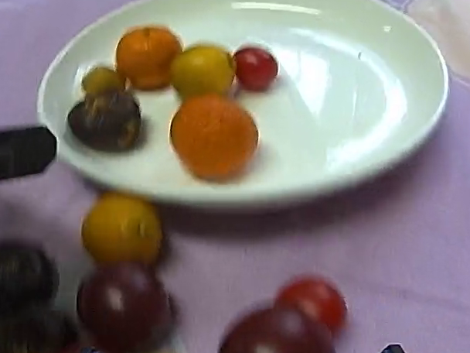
[request] Which side of the white oval plate @ (358, 96) is the yellow fruit @ (122, 229) on in the image, left or right?
[reply] left
[request] To reach the white oval plate @ (358, 96) in this image, which way should the yellow fruit @ (122, 229) go vertically?
[reply] up
[request] Which direction, right or left, would a robot push the smooth orange fruit @ (212, 131) to get it to the yellow fruit @ (122, 229)?
[reply] left
[request] In terms of width, is the smooth orange fruit @ (212, 131) smaller than 9 centimetres? True or false?
[reply] true
[request] On the screen, which way vertically is the smooth orange fruit @ (212, 131) from the yellow fruit @ (122, 229)? Up or down?
[reply] up
